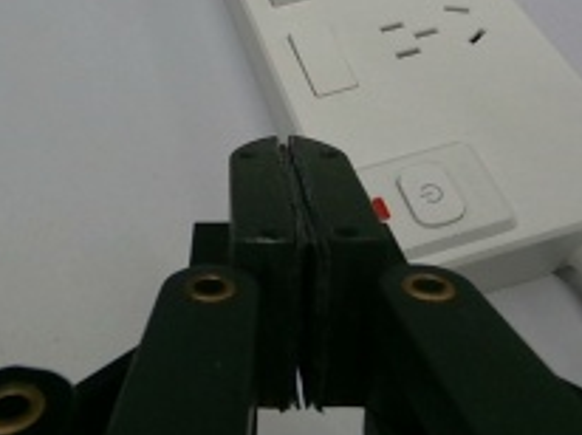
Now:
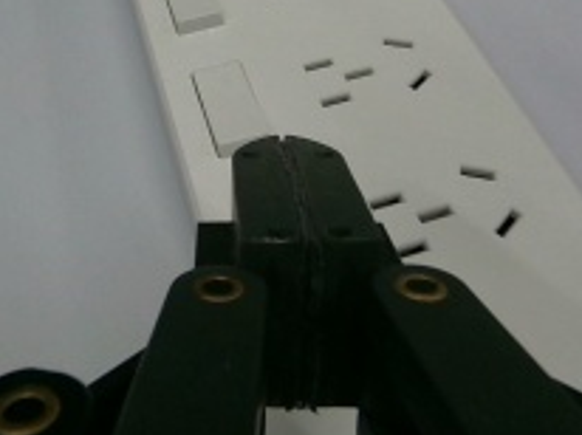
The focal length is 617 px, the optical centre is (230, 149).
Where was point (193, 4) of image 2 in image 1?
out of view
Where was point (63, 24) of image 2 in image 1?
out of view
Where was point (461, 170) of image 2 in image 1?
[445, 10]
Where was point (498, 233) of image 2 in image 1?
[469, 42]
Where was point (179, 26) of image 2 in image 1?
out of view
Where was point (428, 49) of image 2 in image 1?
out of view
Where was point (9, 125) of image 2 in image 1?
[113, 14]
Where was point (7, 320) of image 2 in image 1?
[119, 128]
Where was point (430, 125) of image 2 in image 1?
out of view
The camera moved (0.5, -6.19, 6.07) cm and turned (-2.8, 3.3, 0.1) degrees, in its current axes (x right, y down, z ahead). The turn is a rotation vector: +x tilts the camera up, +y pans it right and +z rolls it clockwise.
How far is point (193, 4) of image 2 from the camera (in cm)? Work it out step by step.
Match in image 1: out of view, so can't triangulate
Depth by eye ≈ 18.0 cm
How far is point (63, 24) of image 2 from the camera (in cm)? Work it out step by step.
Match in image 1: out of view, so can't triangulate
Depth by eye ≈ 21.8 cm
